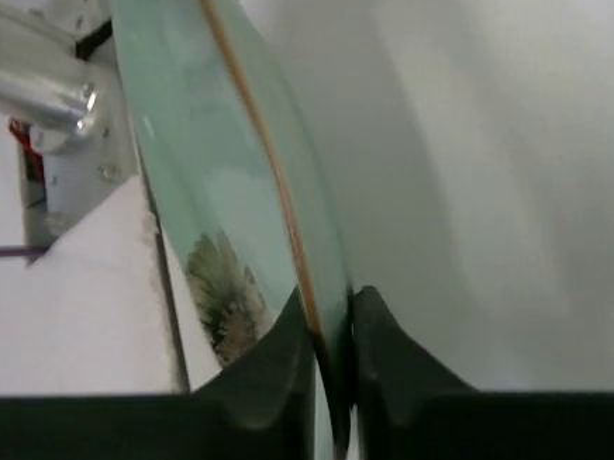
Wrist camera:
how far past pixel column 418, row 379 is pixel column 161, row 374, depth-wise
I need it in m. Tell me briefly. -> Approximately 0.200 metres.
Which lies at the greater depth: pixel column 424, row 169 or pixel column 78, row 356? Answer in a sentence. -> It would be pixel column 78, row 356.
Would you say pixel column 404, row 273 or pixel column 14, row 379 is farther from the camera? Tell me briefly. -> Pixel column 14, row 379.
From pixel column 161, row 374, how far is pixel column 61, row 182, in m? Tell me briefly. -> Estimated: 0.159 metres.
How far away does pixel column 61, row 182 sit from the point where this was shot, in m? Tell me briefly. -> Roughly 0.369 metres from the viewpoint.
